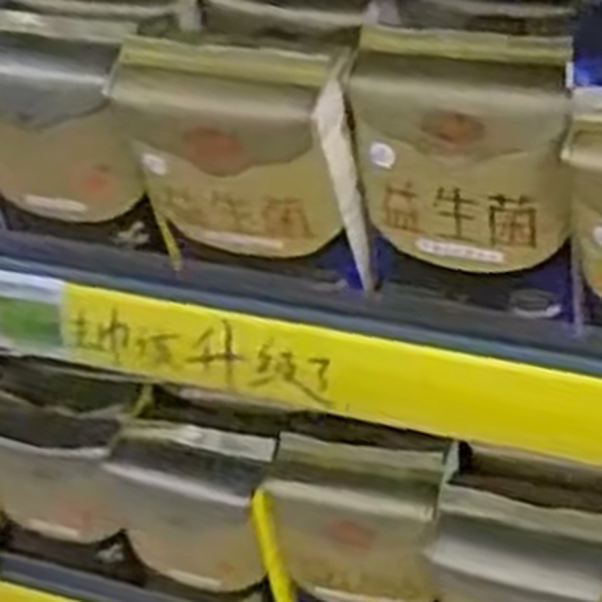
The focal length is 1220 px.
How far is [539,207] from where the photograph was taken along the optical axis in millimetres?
444

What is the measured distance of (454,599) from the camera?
2.015ft

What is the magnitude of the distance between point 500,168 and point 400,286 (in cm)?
9.0

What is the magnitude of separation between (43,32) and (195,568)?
1.047 ft

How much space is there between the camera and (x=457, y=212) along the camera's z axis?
1.496 feet

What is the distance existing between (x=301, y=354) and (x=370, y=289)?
0.04m

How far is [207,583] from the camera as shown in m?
0.70

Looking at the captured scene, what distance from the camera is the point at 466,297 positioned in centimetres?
49.7

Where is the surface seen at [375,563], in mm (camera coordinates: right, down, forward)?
(39, 134, 640)

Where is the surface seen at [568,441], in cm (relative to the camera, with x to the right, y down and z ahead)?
(11.2, 5.9, 50.8)

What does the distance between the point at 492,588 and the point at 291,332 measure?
0.544 ft

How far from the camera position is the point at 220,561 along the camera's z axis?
69.0cm

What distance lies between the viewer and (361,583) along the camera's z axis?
0.65 meters

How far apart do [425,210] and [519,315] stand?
0.06m

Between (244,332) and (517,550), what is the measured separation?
0.567ft

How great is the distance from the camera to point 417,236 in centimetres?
47.4

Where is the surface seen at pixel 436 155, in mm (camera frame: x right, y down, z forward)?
(51, -54, 447)

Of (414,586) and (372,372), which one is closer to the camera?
(372,372)

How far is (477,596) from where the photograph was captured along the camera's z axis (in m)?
0.60
